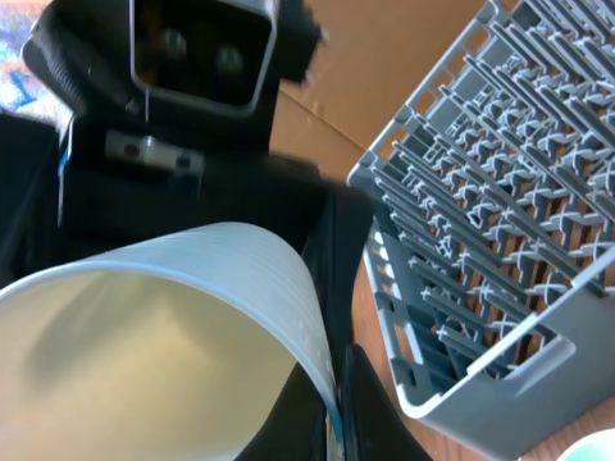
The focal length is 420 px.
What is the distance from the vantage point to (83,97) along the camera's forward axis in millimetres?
160

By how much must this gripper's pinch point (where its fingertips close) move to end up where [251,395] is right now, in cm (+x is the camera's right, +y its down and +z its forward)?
(-2.0, 1.2, 2.4)

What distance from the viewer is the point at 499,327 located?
1.292 ft

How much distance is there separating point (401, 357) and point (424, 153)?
39.7 cm

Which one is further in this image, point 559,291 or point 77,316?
point 559,291

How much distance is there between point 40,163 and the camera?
13.5cm

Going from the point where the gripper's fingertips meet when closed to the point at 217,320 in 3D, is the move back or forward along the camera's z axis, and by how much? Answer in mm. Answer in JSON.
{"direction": "forward", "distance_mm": 27}

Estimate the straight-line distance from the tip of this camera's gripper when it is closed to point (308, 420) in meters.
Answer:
0.033

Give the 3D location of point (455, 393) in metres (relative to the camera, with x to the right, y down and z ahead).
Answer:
(0.109, 0.120, 0.301)

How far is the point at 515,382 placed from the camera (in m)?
0.298

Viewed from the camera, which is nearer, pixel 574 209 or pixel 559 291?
pixel 559 291

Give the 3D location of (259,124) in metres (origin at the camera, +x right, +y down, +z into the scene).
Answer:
(-0.019, -0.042, 0.164)

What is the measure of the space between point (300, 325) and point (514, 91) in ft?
1.866

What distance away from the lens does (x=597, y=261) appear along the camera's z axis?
252 mm

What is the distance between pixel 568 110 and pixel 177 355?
0.483 meters

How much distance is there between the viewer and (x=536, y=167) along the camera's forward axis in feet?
1.514

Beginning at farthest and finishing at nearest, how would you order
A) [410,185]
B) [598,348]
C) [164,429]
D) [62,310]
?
[410,185] > [598,348] > [164,429] > [62,310]

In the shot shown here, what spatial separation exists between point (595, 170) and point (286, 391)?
43.9cm

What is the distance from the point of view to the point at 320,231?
0.565 feet

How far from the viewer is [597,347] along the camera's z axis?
0.275 m

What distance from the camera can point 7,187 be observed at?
127mm

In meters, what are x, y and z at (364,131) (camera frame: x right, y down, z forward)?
(0.121, -0.210, 0.873)

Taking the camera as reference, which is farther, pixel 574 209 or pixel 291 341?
pixel 574 209

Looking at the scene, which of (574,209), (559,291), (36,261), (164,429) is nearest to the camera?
(164,429)

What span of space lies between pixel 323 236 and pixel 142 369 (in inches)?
3.24

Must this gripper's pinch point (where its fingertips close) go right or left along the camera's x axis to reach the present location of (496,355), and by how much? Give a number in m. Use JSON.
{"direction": "right", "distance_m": 0.128}

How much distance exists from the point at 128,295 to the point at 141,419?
0.106 ft
